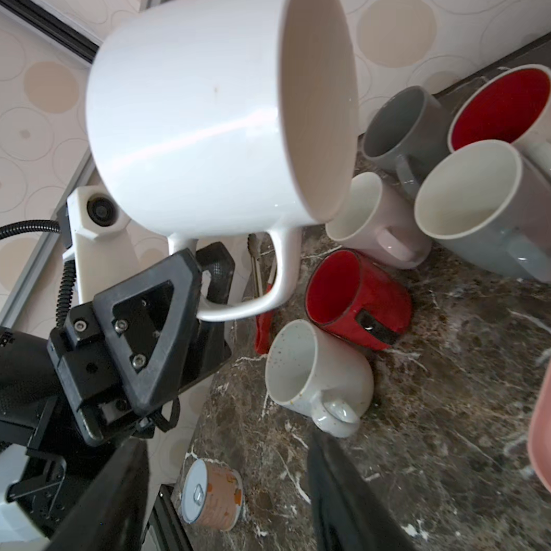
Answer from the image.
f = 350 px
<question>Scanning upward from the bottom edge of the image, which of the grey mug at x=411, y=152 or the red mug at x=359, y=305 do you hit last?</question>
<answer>the grey mug</answer>
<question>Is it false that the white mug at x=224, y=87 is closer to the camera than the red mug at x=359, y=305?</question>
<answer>no</answer>
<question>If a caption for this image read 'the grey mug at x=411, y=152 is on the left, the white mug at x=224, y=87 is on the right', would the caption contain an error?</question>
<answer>yes</answer>
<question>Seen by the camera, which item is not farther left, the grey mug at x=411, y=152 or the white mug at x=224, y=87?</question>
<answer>the grey mug</answer>
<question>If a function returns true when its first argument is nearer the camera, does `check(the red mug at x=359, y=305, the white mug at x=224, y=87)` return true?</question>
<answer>no</answer>
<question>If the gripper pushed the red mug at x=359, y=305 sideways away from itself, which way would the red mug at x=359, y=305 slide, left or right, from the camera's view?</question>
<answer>right</answer>
